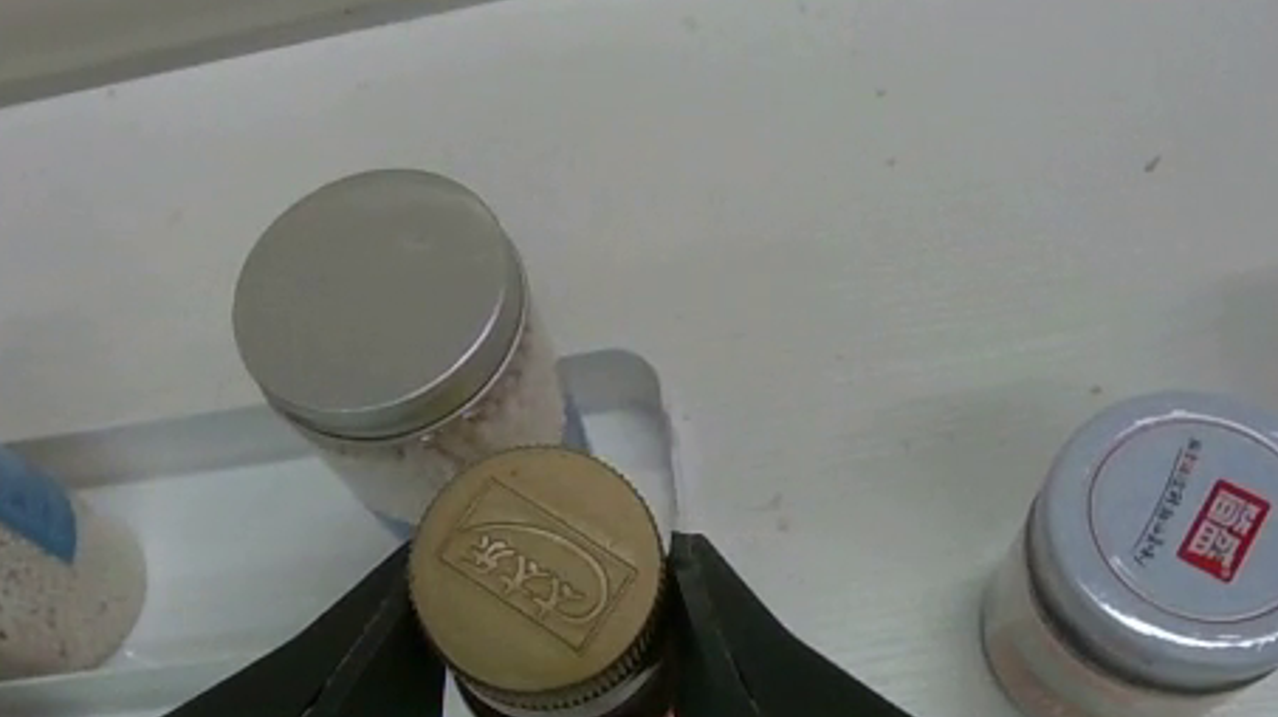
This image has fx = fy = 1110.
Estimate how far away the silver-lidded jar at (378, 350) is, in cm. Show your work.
Actual span ≈ 5.5 cm
Edge pixels: (272, 402), (526, 279)
Span in pixels = √((526 − 272)² + (402 − 279)²) = 282 px
Depth = focal length × actual span / span in pixels = 1110 × 5.5 / 282 = 21.6 cm
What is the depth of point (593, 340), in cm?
38.1
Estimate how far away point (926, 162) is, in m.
0.39
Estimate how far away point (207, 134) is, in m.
0.46
